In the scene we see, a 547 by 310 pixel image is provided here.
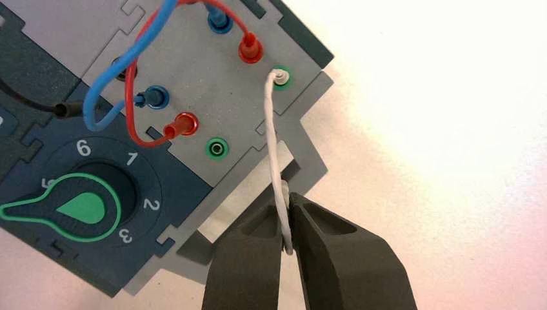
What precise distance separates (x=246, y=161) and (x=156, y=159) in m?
0.055

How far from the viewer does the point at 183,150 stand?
168mm

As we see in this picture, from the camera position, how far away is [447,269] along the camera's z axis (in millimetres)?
303

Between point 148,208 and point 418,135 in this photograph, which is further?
point 418,135

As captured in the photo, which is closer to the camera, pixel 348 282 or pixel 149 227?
pixel 348 282

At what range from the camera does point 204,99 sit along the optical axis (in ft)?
0.531

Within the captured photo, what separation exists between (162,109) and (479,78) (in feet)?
0.915

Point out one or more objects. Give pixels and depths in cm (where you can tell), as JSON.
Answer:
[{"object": "white wire", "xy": [271, 123]}, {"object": "side handle", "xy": [313, 150], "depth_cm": 17.3}]

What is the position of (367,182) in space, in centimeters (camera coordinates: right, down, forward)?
(9.8, 2.6, 27.4)

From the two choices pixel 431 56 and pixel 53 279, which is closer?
pixel 431 56

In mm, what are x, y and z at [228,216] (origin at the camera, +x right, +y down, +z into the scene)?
(-41, 60, 274)

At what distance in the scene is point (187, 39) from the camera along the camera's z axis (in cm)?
15.3

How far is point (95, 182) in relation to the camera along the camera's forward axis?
151 millimetres

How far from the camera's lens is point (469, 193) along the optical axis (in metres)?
0.282

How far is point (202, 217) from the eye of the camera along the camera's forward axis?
0.588 ft

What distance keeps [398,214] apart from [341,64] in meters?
0.164

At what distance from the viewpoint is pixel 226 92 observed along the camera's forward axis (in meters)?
0.162

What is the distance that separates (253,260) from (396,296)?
0.124ft
